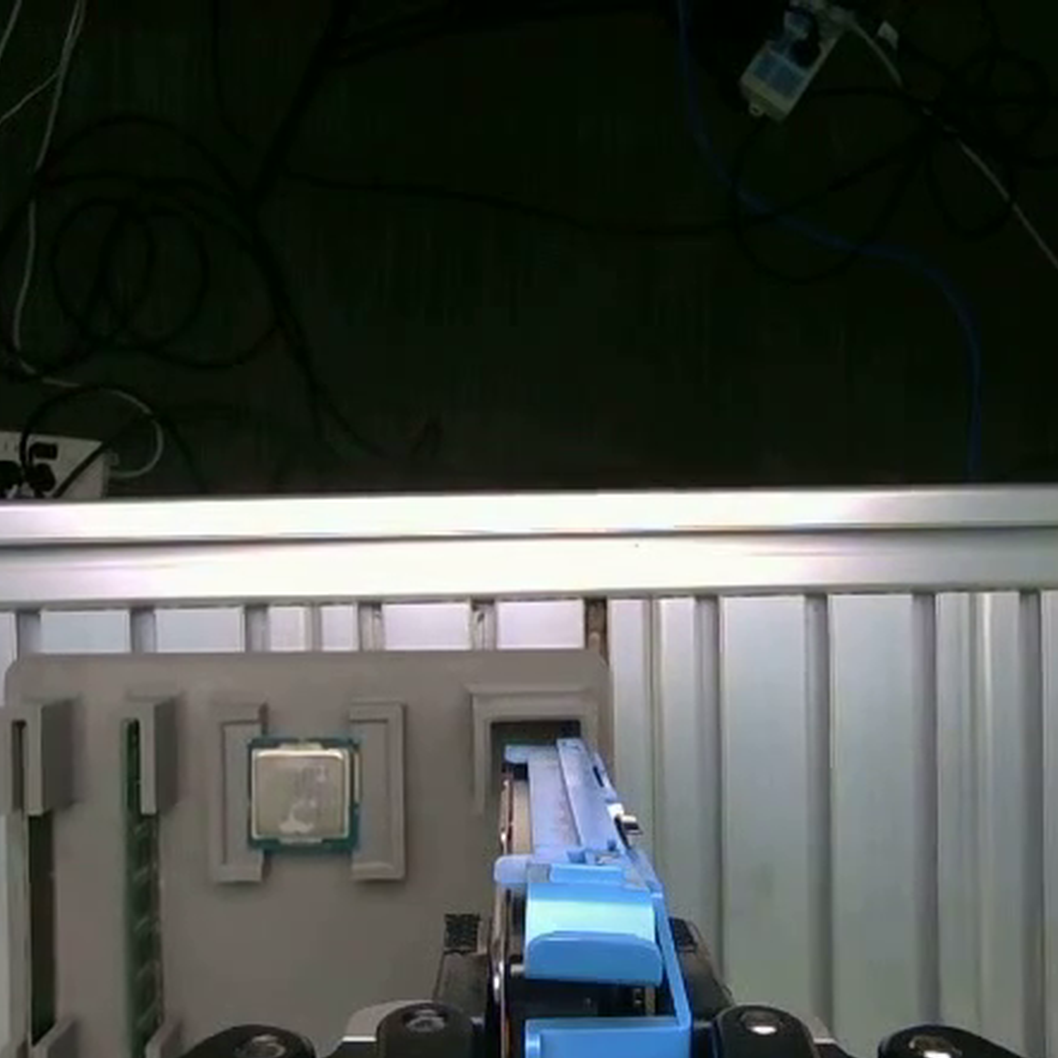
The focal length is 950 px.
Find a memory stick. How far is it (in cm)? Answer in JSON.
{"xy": [140, 888], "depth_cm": 31.0}
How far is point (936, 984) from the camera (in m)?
0.345
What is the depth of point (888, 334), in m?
1.196
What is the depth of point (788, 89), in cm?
116.9
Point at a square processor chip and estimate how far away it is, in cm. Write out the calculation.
Location: (301, 795)
Edge pixels: (303, 740), (303, 850)
Apparent span = 850 - 740 = 110 px
Physical span ≈ 3.7 cm
Depth = focal length * physical span / apparent span = 950 * 3.7 / 110 = 32.0 cm
